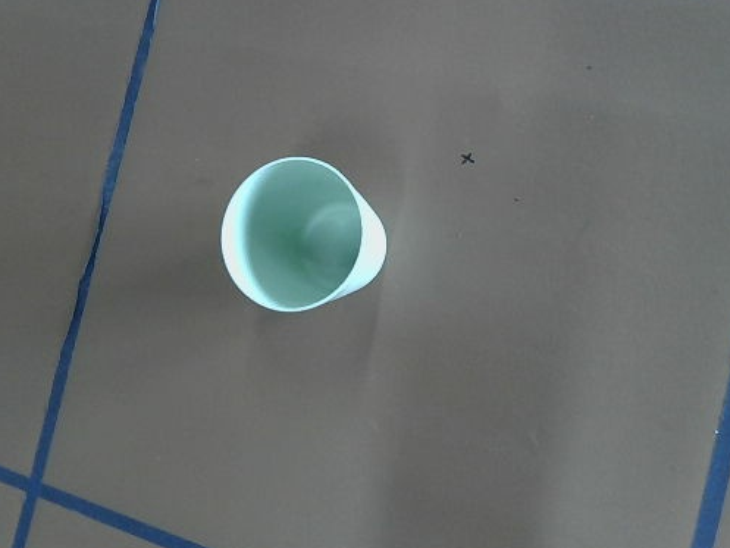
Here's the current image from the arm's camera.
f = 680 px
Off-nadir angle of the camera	16°
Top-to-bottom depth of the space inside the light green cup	8.0 cm
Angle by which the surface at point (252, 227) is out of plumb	2°
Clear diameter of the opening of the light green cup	7.1 cm
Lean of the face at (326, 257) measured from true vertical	86°
